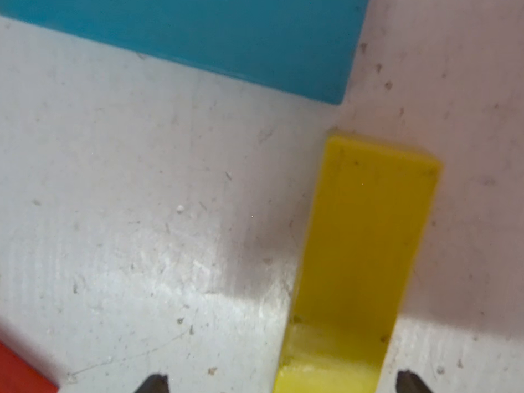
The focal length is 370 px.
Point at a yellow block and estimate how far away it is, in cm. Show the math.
Pixel: (376, 186)
Opposite edges: (297, 280), (398, 310)
Size in pixels = √((398 − 297)² + (310 − 280)²) = 105 px
True size ≈ 2.8 cm
Distance = focal length × true size / size in pixels = 370 × 2.8 / 105 = 9.9 cm
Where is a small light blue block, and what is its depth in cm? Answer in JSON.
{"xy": [250, 8], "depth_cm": 8.7}
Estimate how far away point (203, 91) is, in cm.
10.6
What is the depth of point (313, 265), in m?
0.102
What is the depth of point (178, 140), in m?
0.109
